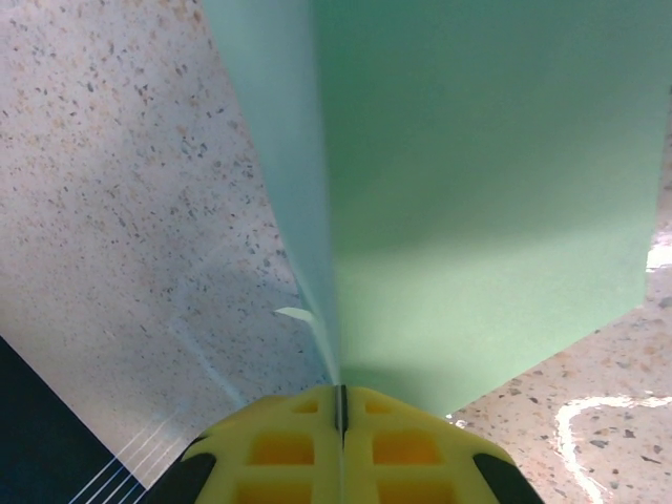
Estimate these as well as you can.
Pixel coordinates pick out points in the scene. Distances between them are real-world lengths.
The straight-line distance between the spot at pixel (532,434) and the spot at pixel (622,165) is 3.6 inches.
Of the two, the spot at pixel (532,434) and the spot at pixel (247,67), the one nearest the camera is the spot at pixel (247,67).
Measured from the camera, the spot at pixel (299,154) is 4.4 inches away.
Given the spot at pixel (568,130) and the spot at pixel (604,448), the farther one from the lens is the spot at pixel (604,448).
